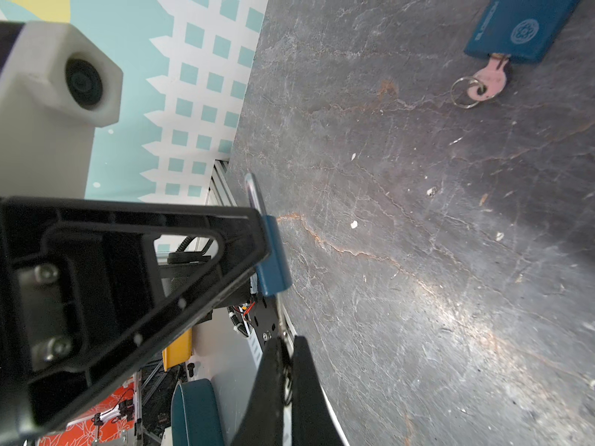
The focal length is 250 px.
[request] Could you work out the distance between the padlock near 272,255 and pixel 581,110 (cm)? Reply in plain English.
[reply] The Euclidean distance from the padlock near 272,255 to pixel 581,110 measures 15.9 centimetres.
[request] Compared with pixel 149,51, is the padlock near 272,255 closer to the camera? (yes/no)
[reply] Yes
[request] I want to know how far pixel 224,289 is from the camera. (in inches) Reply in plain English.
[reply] From the viewpoint of this photo, pixel 224,289 is 3.5 inches away.
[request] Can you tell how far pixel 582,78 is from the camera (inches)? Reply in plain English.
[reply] From the viewpoint of this photo, pixel 582,78 is 4.8 inches away.
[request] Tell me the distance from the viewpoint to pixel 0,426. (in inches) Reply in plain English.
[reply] The estimated depth of pixel 0,426 from the camera is 2.8 inches.
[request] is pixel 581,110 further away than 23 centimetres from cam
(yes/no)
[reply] No
